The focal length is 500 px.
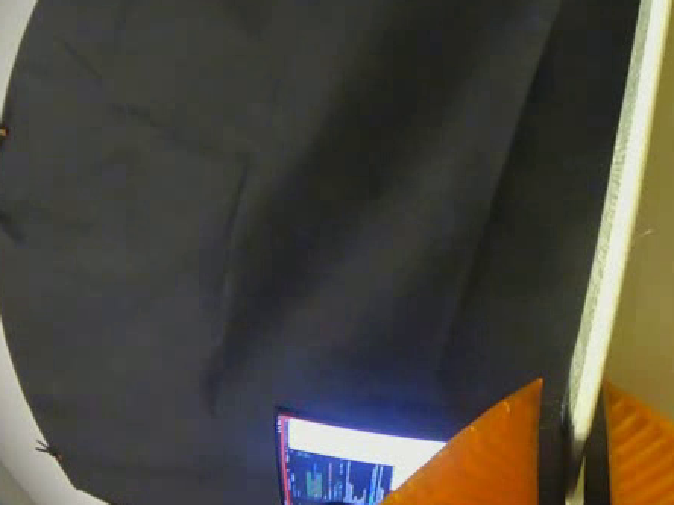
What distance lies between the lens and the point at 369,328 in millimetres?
797

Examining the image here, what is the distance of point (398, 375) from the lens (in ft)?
2.65

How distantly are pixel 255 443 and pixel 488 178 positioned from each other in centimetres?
71.1

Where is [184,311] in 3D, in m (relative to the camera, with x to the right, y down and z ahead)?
(-0.284, 0.123, 0.865)

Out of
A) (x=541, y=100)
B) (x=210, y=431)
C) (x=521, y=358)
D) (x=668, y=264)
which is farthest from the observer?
(x=210, y=431)

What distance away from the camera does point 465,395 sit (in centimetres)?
79.3

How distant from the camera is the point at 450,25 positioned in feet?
2.22

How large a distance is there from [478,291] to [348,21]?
0.52 metres

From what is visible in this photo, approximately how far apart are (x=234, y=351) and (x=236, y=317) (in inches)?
2.79

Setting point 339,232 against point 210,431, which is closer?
point 339,232

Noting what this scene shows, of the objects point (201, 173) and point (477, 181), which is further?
point (201, 173)

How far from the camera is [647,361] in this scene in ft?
0.44

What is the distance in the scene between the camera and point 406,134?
2.367 feet

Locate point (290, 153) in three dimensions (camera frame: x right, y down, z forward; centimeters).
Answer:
(-7.8, -16.7, 76.6)

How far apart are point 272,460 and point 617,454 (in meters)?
0.94

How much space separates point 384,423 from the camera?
81.3 centimetres

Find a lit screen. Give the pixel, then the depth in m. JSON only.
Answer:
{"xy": [343, 476], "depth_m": 0.794}

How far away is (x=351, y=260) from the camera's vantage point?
0.78 m
